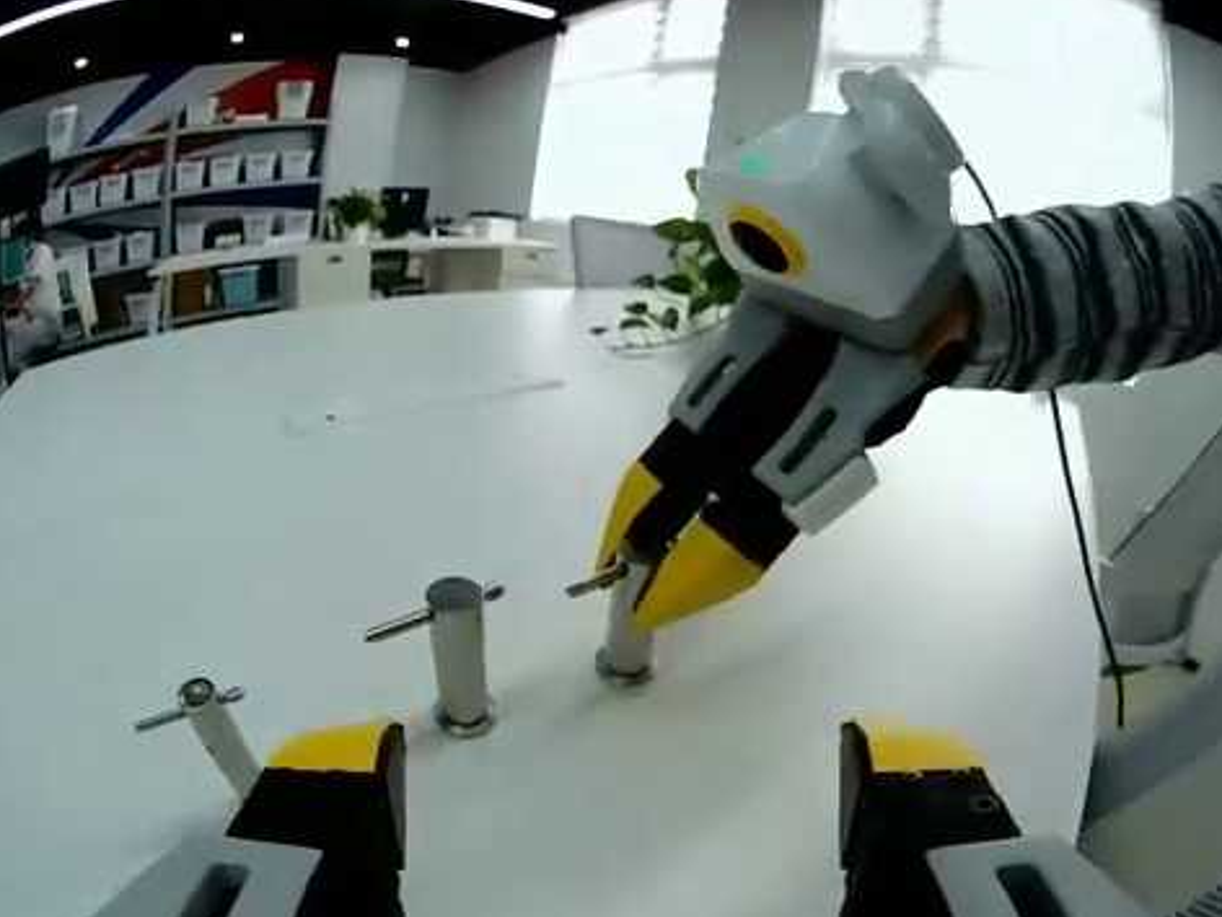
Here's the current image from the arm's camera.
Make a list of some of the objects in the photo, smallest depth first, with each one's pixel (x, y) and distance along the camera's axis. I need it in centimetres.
1. green potted plant: [702, 288]; 77.6 cm
2. green potted plant: [355, 211]; 268.9 cm
3. black monitor: [405, 205]; 318.8 cm
4. white storage bin: [190, 237]; 321.4 cm
5. white storage bin: [293, 97]; 334.6 cm
6. white storage bin: [260, 226]; 362.0 cm

